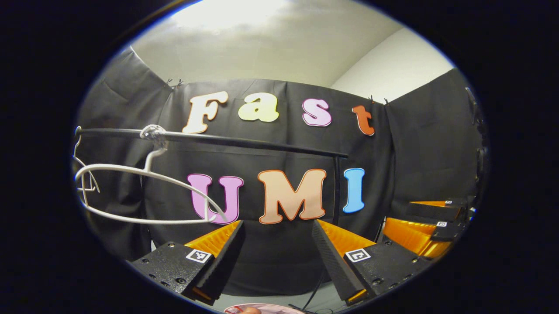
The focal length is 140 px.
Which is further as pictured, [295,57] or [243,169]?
[295,57]

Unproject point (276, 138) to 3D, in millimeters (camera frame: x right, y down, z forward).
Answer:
(-15, -107, 634)

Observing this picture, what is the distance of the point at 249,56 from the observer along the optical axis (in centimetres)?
109.0

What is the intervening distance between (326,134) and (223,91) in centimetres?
61.2

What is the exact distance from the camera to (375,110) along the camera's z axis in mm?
722

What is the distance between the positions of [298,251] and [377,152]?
28.64 inches

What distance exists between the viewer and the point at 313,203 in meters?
0.590

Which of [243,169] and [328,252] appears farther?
[243,169]

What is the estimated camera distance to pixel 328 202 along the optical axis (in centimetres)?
61.5

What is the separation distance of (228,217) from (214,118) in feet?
1.721

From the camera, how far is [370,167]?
0.609 metres

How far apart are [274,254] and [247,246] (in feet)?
0.484

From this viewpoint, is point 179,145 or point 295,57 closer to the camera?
point 179,145

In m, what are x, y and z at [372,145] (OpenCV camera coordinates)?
(0.514, -0.088, 0.649)

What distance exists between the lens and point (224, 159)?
578 millimetres

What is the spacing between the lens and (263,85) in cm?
67.3

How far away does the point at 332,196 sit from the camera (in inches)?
24.70
